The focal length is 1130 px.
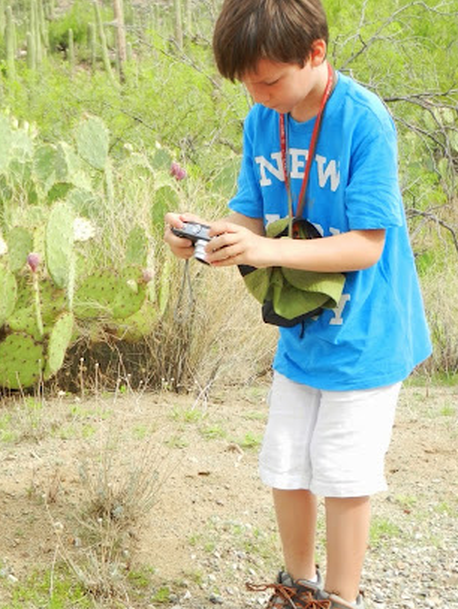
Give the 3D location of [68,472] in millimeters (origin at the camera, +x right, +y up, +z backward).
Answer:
(-569, -593, -3970)

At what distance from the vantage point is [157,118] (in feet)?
30.0

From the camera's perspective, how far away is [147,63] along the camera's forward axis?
10.8 metres

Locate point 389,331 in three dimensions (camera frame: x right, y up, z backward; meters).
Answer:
(0.40, -0.07, -2.82)

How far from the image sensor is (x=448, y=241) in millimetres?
9169

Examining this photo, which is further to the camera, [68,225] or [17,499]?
[68,225]

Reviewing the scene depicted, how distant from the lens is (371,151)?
2.69 m

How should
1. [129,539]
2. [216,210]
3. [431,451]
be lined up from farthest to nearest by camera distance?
[216,210] → [431,451] → [129,539]

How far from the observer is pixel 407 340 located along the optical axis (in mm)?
2866

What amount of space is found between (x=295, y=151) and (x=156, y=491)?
137 cm

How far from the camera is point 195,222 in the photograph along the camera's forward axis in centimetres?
266

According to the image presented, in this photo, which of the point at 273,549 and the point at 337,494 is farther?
the point at 273,549

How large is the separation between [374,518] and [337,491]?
1.21m

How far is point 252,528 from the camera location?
148 inches

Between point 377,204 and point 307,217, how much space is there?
0.24 metres

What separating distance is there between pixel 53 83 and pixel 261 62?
9717 mm

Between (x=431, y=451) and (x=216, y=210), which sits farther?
(x=216, y=210)

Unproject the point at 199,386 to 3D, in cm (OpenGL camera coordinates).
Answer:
(-14, -39, -535)

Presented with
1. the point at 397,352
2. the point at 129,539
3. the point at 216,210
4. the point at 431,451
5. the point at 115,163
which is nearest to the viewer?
the point at 397,352

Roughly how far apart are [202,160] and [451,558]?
4.99 m

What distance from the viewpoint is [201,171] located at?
799 cm

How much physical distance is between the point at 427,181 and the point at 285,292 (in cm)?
654

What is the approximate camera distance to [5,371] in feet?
16.8
